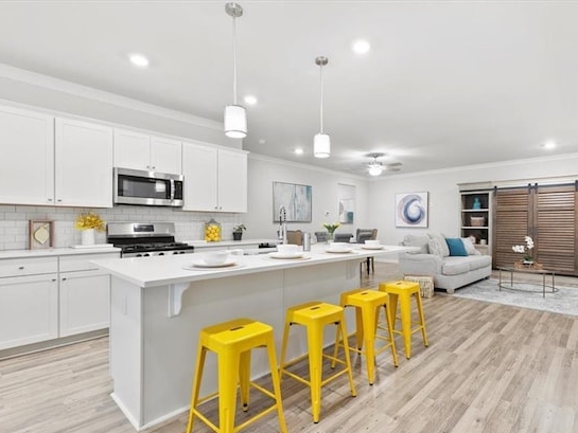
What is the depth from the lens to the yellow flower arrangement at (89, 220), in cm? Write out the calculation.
Edges: (74, 222), (104, 222)
Real size across the view ≈ 34.2 cm
Size in pixels = 104 − 74 = 30 px
Focal length ≈ 310 px
Distance = focal length × real size ÷ size in pixels = 310 × 34.2 ÷ 30 = 353.4 cm
